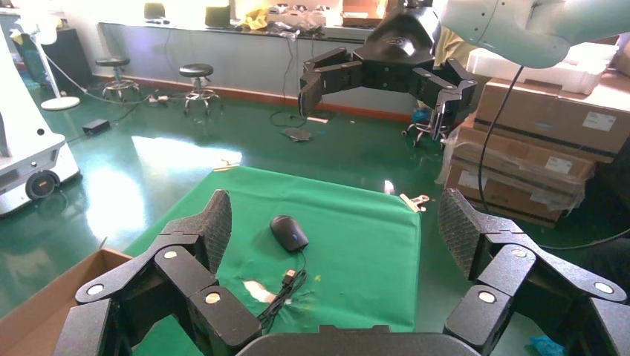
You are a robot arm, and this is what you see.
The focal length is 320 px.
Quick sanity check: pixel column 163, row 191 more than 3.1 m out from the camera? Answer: No
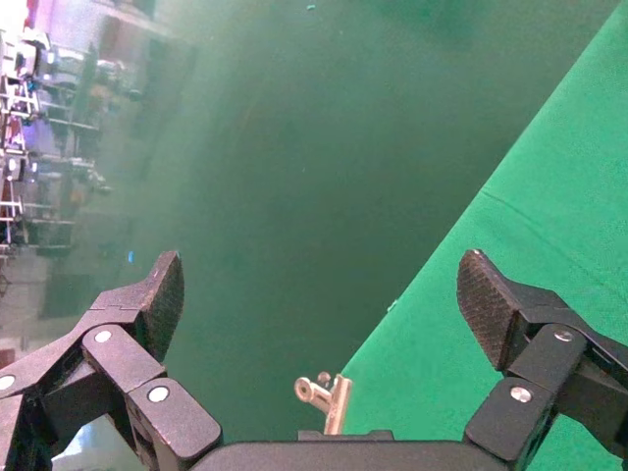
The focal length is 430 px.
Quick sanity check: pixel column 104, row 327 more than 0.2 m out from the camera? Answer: No
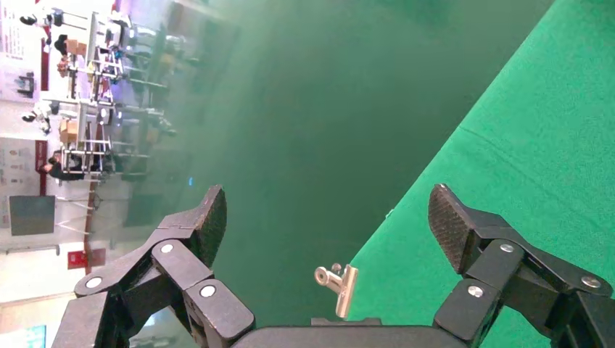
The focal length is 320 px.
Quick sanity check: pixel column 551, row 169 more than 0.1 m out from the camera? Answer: Yes
